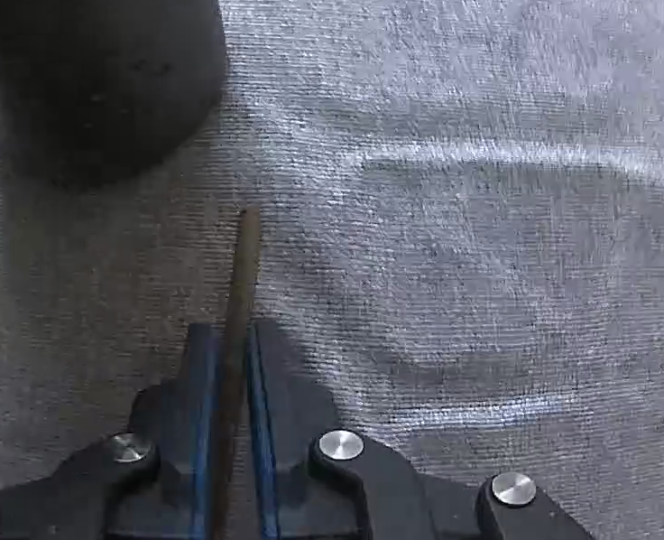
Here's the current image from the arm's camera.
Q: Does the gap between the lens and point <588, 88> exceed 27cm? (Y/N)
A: N
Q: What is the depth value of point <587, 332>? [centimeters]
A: 13.5
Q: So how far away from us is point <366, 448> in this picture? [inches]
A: 3.4
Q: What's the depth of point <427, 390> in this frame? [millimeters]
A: 129
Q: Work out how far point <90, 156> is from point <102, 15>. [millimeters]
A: 46
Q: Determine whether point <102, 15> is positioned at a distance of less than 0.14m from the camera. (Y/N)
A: Y
